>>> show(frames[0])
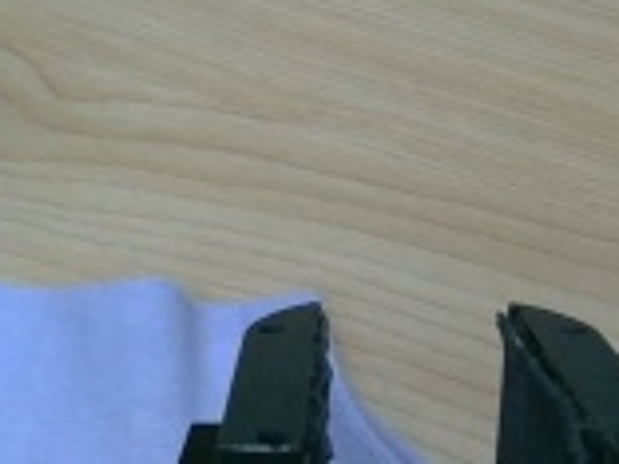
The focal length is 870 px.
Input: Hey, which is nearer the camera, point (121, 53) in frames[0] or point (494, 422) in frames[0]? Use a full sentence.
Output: Of point (121, 53) in frames[0] and point (494, 422) in frames[0], the one in front from the camera's view is point (494, 422) in frames[0].
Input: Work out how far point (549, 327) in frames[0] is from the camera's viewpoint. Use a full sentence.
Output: Point (549, 327) in frames[0] has a depth from the camera of 97 mm.
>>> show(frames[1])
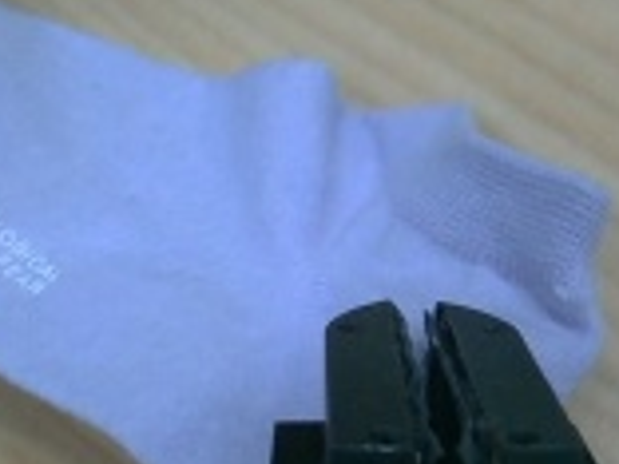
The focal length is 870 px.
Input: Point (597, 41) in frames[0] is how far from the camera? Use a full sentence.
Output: From where the picture was taken, point (597, 41) in frames[0] is about 235 mm away.
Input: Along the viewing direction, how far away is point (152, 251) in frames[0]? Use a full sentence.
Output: Judging by eye, point (152, 251) in frames[0] is 197 mm from the camera.
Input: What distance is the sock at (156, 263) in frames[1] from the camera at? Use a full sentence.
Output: From where the picture was taken, the sock at (156, 263) in frames[1] is about 138 mm away.
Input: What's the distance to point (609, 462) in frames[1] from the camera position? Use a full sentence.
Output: Point (609, 462) in frames[1] is at a depth of 124 mm.
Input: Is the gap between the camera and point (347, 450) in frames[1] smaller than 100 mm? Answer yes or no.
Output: Yes
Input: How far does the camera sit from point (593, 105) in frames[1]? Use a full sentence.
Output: In camera coordinates, point (593, 105) in frames[1] has a depth of 163 mm.
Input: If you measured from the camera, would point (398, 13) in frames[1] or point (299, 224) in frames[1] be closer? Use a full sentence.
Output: Between point (398, 13) in frames[1] and point (299, 224) in frames[1], the one closer to the camera is point (299, 224) in frames[1].
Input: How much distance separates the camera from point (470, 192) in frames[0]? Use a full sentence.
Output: Looking through the camera, point (470, 192) in frames[0] is about 203 mm away.
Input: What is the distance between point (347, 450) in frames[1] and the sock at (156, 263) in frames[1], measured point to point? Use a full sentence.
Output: The direct distance between point (347, 450) in frames[1] and the sock at (156, 263) in frames[1] works out to 70 mm.
